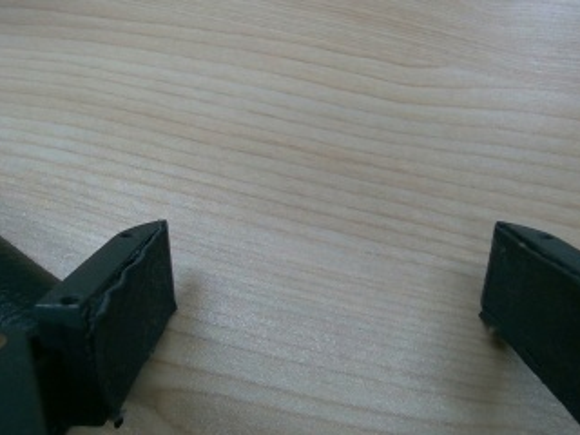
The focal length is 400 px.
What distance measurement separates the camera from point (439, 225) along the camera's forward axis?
111mm

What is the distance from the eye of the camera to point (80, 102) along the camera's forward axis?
135mm

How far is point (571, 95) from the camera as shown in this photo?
5.26 inches

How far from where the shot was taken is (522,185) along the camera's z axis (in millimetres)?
116

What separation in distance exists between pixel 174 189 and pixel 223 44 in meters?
0.065

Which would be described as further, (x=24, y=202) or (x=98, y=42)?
(x=98, y=42)

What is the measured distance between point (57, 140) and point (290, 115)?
76 mm

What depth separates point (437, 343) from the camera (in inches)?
3.76

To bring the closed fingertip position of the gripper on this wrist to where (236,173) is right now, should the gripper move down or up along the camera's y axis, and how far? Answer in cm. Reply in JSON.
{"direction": "up", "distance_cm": 2.0}

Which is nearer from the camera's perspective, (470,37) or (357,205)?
(357,205)

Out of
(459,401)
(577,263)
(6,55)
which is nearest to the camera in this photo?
(577,263)

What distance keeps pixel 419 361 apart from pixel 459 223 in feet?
0.134

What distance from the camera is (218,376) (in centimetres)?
9.3

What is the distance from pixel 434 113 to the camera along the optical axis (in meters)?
0.131

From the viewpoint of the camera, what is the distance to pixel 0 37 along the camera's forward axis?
0.501 ft

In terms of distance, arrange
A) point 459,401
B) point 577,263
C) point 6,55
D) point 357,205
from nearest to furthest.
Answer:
point 577,263, point 459,401, point 357,205, point 6,55

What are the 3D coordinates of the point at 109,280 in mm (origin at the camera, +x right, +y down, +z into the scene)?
(-29, 10, 64)

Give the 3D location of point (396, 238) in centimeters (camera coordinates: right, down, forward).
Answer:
(2.9, 0.6, 10.9)

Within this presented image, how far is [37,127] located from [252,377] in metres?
0.108

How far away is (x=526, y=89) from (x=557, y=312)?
0.098 m

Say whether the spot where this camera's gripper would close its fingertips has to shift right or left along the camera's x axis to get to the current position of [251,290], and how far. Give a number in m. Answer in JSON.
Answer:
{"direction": "left", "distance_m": 0.020}

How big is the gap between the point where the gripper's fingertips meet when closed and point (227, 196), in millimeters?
31

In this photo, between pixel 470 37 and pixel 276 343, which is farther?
pixel 470 37

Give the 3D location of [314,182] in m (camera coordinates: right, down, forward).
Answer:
(0.007, -0.011, 0.118)

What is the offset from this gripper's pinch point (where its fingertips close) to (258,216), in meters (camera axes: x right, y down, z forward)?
(-0.019, -0.007, 0.001)

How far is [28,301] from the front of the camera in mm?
70
